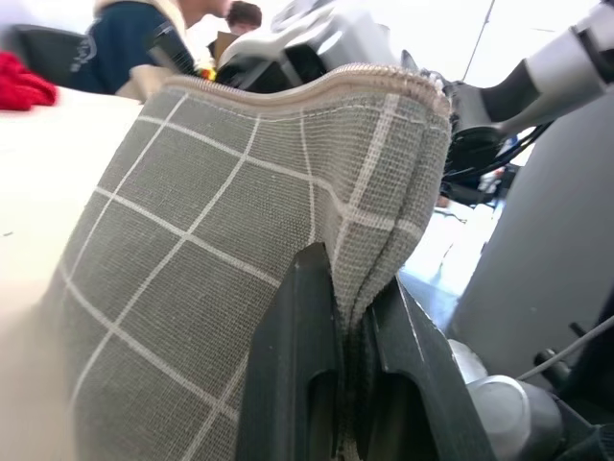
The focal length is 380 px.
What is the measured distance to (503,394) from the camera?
356mm

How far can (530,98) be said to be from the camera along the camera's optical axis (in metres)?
0.30

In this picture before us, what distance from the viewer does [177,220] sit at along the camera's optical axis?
0.13 meters

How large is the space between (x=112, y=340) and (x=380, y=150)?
10.4cm

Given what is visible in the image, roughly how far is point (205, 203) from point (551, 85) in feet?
0.98

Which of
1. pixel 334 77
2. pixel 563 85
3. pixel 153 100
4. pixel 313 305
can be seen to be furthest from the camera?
pixel 563 85

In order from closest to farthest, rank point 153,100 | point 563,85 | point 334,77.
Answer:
1. point 334,77
2. point 153,100
3. point 563,85

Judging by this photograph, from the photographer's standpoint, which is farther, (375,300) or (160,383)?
(160,383)

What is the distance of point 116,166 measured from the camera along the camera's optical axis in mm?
168

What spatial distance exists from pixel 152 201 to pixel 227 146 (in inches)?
1.39

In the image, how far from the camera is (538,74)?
11.62 inches

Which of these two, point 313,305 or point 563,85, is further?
point 563,85

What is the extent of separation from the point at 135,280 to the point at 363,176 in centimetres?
8.8

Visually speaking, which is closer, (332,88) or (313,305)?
(313,305)

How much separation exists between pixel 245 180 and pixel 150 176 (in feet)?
0.16

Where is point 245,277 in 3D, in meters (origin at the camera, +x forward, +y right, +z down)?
(0.106, -0.017, 0.013)

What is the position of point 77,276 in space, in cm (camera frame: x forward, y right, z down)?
(14.4, -8.8, 1.7)

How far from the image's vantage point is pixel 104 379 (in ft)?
0.38

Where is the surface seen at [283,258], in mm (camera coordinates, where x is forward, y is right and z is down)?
(103, -6, 7)

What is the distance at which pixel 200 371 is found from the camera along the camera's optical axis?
0.317 ft

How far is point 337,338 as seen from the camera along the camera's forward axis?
0.06 m

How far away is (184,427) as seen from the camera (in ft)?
0.30
